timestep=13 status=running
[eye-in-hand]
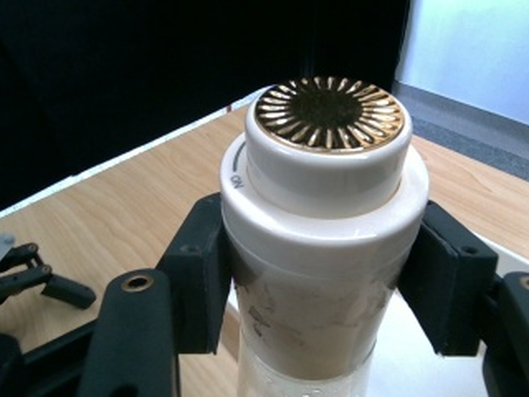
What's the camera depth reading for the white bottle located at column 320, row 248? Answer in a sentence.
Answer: The range from the camera to the white bottle located at column 320, row 248 is 60 mm.
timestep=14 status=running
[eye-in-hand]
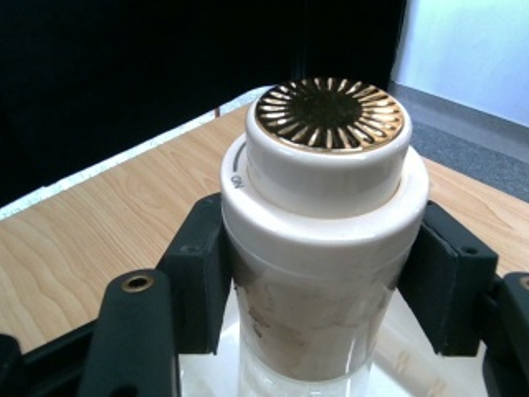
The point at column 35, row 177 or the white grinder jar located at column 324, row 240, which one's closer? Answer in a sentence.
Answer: In the comparison between the white grinder jar located at column 324, row 240 and the point at column 35, row 177, the closer to the camera is the white grinder jar located at column 324, row 240.
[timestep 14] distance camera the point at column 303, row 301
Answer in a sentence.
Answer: Seen from the camera, the point at column 303, row 301 lies at a depth of 70 mm.
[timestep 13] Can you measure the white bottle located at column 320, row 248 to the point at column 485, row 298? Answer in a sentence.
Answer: Going straight from the white bottle located at column 320, row 248 to the point at column 485, row 298 covers 38 mm.
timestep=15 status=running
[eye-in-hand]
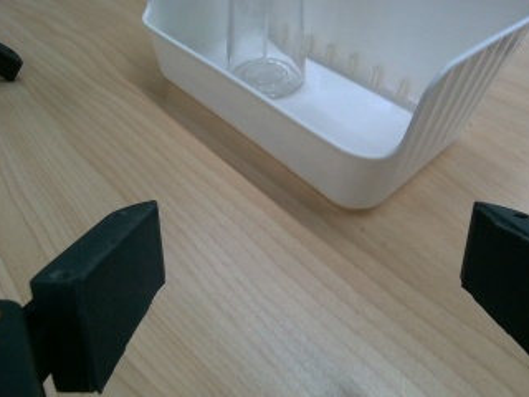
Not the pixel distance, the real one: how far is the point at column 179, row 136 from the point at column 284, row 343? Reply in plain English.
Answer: Straight-line distance, the point at column 179, row 136 to the point at column 284, row 343: 159 mm.
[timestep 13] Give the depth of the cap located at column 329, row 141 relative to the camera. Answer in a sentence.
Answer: The image puts the cap located at column 329, row 141 at a depth of 57 mm.
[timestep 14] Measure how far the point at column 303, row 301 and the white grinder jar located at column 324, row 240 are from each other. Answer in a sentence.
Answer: The vector from the point at column 303, row 301 to the white grinder jar located at column 324, row 240 has a length of 17 mm.
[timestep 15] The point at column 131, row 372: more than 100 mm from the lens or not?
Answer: yes
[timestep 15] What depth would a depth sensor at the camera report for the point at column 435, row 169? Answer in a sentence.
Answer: The z-distance from the camera to the point at column 435, row 169 is 229 mm.
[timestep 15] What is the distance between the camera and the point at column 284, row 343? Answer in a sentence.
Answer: In camera coordinates, the point at column 284, row 343 has a depth of 156 mm.
